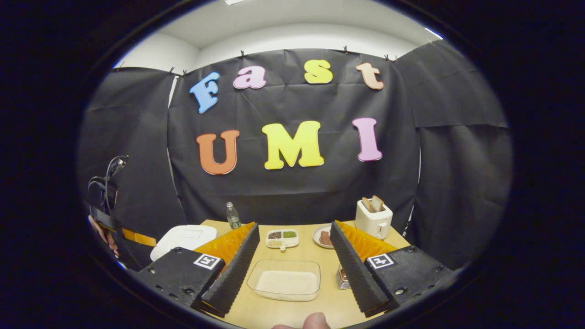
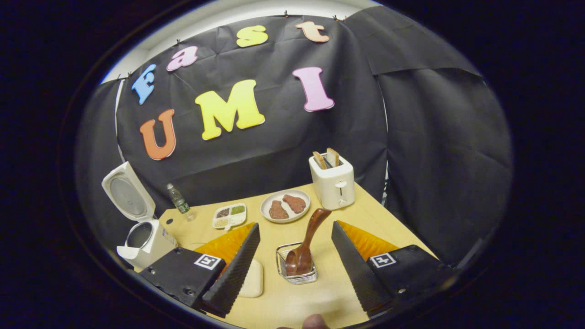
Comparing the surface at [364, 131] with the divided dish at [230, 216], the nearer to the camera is the divided dish at [230, 216].
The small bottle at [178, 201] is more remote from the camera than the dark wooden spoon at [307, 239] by 25.2 cm.
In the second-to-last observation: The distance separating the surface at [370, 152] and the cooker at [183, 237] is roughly 111.4 cm.
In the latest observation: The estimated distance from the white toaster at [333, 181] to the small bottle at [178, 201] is 67.3 cm.
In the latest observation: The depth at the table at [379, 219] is 39.6 cm.
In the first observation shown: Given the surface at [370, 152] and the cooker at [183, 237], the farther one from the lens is the surface at [370, 152].
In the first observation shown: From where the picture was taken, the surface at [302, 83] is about 84.6 cm away.
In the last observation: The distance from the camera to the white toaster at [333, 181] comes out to 45.9 cm.
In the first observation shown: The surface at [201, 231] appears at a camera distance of 42.2 cm.
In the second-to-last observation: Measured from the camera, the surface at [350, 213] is 90.2 cm away.
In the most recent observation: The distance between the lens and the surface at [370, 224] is 38.9 cm.
